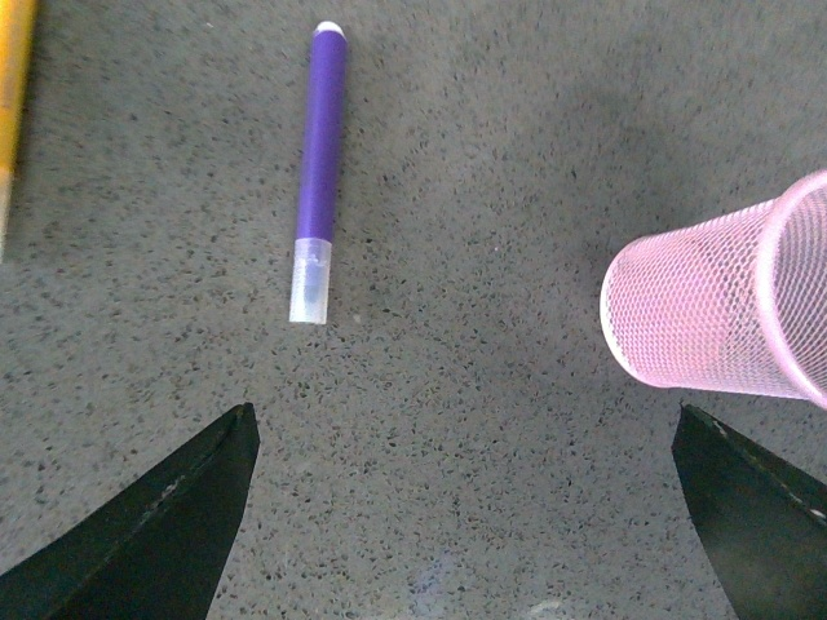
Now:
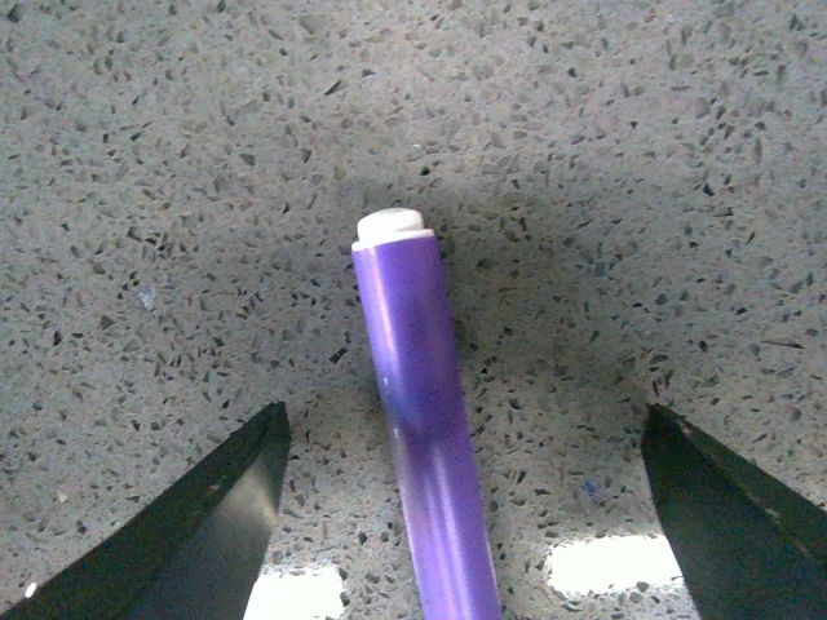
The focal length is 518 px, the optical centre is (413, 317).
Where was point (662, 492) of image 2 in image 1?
on the gripper
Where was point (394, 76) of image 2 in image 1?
out of view
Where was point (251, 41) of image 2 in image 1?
out of view
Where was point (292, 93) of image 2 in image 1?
out of view
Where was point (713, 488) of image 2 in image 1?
on the gripper
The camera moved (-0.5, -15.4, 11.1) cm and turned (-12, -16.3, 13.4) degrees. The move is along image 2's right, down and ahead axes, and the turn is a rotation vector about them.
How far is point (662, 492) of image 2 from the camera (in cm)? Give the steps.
Same point in image 1: it moves with the camera, so can't triangulate
Estimated depth ≈ 9.8 cm
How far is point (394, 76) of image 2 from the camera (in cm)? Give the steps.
Same point in image 1: out of view, so can't triangulate
Estimated depth ≈ 9.9 cm
